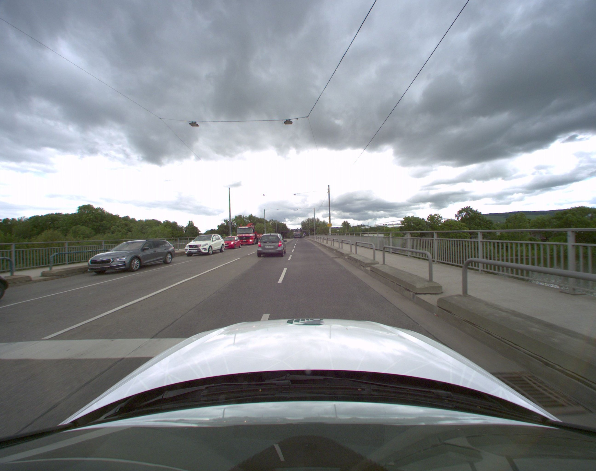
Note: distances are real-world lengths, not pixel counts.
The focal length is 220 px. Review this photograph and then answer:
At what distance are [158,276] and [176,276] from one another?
69 cm

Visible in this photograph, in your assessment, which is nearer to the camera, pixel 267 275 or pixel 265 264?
pixel 267 275

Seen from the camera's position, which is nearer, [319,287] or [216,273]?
[319,287]

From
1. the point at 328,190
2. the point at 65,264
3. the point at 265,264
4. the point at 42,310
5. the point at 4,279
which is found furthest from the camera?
the point at 328,190

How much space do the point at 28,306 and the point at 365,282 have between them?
28.6 feet

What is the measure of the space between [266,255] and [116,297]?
894 cm

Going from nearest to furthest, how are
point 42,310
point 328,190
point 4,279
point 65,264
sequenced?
point 42,310 < point 4,279 < point 65,264 < point 328,190

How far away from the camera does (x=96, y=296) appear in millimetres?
5953

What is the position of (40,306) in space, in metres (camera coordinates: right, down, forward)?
(-6.22, 1.71, 5.30)

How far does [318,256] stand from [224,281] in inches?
341

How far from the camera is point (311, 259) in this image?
1358 centimetres

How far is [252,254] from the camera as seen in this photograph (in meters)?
17.3

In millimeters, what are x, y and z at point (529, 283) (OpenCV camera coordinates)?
(5614, 1196, 5499)

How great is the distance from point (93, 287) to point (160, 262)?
5.63 m

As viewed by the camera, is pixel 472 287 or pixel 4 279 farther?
pixel 4 279

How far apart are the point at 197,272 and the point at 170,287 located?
3055mm

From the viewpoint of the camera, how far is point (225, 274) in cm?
875

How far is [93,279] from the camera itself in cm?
900

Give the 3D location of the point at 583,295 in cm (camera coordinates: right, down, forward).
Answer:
(554, 120, 439)

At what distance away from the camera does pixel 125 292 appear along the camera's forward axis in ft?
20.3

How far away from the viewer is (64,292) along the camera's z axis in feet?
21.5

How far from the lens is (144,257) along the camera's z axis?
1114 cm

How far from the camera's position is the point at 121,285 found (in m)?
7.45
